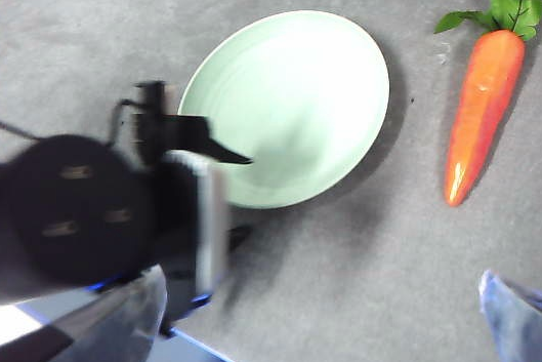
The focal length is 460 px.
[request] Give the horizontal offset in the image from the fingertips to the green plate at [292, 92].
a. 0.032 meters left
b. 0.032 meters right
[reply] a
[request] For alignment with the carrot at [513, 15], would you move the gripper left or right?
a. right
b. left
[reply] a
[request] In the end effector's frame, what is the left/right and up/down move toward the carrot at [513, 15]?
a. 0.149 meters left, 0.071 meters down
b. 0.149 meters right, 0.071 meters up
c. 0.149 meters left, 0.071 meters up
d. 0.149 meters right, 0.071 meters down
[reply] b
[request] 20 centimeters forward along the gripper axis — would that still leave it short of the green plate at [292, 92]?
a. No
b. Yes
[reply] b
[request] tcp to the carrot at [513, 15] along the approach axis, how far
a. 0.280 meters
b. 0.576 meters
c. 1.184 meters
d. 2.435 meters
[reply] a
